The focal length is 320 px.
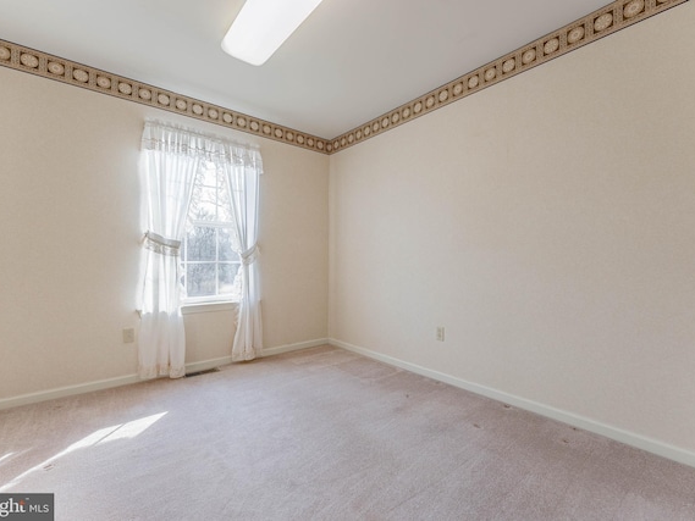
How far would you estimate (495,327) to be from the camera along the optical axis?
254 centimetres

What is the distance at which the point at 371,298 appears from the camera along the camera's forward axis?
3.66m

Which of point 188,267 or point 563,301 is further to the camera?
point 188,267

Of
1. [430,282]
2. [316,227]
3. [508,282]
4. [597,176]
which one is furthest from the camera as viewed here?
[316,227]

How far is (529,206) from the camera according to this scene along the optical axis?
7.64 ft

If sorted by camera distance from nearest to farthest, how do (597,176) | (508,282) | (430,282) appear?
(597,176), (508,282), (430,282)

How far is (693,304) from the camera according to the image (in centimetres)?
167

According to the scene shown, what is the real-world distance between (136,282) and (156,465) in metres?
1.70

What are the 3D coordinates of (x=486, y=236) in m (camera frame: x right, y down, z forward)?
(1.14, -0.20, 2.59)

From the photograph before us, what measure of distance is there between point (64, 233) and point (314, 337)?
265 centimetres

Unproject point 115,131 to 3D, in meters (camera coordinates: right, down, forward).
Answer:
(-1.98, -1.11, 2.83)

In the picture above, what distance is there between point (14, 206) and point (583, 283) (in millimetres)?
4065

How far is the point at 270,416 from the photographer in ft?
7.54

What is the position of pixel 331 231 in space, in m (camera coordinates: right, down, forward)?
(-0.20, -0.39, 4.25)

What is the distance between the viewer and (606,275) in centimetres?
197

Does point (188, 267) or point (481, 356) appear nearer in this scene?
point (481, 356)

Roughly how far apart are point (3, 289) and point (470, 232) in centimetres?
359

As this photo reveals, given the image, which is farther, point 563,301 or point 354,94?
point 354,94

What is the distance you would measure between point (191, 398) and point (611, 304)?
3.09 metres

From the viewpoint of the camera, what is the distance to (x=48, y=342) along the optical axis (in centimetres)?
259

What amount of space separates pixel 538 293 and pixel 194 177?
3.15m

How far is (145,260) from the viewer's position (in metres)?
2.95

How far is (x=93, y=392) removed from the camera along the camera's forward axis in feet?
8.94
